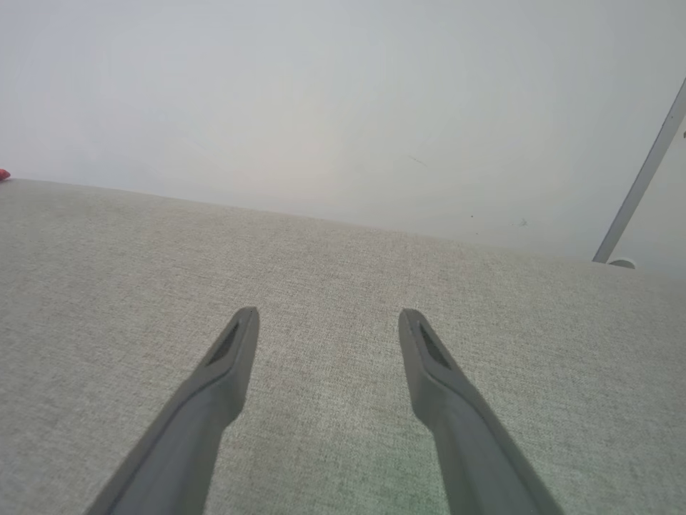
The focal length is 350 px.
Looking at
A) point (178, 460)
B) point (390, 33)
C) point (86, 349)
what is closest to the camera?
point (178, 460)

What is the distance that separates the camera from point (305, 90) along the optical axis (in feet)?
1.284

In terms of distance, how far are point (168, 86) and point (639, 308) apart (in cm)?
51.0

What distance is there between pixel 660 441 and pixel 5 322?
33.0 centimetres

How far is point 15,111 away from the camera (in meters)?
0.479

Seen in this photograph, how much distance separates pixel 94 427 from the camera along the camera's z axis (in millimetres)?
139

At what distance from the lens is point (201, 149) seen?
455 mm

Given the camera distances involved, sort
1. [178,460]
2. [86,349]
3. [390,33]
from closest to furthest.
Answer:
[178,460] < [86,349] < [390,33]

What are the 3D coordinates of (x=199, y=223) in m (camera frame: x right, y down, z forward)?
(-0.119, -0.028, 0.286)

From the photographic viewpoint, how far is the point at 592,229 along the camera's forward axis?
416mm

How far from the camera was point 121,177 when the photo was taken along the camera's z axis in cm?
50.0

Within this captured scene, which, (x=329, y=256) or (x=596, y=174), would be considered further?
(x=596, y=174)

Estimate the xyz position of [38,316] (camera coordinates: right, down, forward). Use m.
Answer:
(-0.172, 0.033, 0.186)

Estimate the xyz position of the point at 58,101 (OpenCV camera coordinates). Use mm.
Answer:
(-400, -219, 459)

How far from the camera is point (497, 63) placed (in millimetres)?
347

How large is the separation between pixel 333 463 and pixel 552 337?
5.56 inches

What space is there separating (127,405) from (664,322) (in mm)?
302

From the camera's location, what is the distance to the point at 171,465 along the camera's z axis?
57mm

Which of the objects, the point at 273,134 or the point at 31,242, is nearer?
the point at 31,242

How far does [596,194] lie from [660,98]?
104 millimetres

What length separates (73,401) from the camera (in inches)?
5.81

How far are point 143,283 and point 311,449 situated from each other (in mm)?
149

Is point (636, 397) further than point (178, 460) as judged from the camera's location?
Yes
